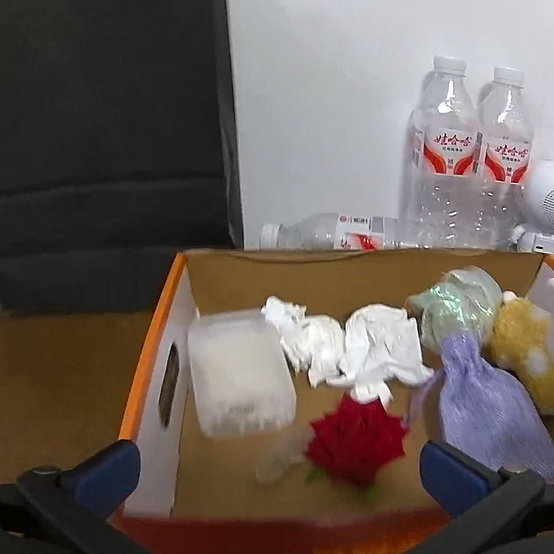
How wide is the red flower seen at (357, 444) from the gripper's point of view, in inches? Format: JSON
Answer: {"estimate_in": 2.1}
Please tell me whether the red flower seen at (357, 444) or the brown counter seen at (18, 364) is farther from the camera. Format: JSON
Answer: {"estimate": "brown counter"}
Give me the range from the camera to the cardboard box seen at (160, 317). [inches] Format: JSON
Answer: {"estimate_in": 10.5}
